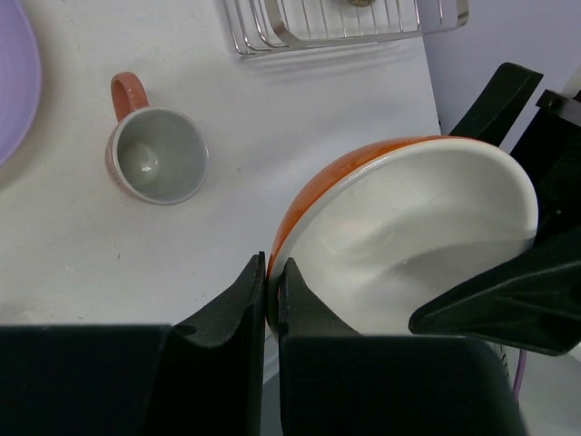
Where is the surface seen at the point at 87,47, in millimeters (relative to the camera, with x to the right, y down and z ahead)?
(-167, -143, 291)

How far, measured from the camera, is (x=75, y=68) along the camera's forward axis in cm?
28.7

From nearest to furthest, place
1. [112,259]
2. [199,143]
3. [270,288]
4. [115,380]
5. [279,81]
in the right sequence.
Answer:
[115,380], [270,288], [199,143], [112,259], [279,81]

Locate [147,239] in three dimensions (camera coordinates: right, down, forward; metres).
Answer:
(-0.132, 0.018, 0.331)

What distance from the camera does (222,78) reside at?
0.36 metres

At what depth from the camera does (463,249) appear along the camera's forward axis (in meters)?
0.17

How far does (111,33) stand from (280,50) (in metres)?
0.18

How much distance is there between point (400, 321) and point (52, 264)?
0.890 ft

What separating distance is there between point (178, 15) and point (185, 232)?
20.6 centimetres

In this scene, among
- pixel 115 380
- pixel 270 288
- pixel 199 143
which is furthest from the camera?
pixel 199 143

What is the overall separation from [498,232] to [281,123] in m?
0.30

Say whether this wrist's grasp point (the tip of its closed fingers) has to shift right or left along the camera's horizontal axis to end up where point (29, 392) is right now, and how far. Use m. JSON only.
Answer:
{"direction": "left", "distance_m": 0.016}

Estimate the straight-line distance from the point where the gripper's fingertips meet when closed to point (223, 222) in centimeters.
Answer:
23.7

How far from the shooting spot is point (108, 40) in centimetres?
30.0

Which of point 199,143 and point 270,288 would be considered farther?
point 199,143

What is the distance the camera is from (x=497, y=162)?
12.8 centimetres

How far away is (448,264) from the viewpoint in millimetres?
176

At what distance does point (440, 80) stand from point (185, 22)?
47.5 centimetres

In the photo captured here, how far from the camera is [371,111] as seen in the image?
50.5 centimetres

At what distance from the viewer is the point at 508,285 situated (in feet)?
0.46

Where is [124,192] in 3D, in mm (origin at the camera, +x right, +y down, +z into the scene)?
(-147, -25, 316)

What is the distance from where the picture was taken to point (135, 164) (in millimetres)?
318

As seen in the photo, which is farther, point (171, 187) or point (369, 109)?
point (369, 109)

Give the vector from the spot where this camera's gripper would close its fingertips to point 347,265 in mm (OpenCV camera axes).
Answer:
(36, 6, 35)

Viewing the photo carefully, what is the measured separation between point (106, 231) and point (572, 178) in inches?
12.87

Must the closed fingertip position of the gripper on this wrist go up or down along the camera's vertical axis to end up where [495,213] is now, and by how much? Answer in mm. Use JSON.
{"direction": "up", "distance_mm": 20}

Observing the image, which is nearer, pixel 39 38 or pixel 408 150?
pixel 408 150
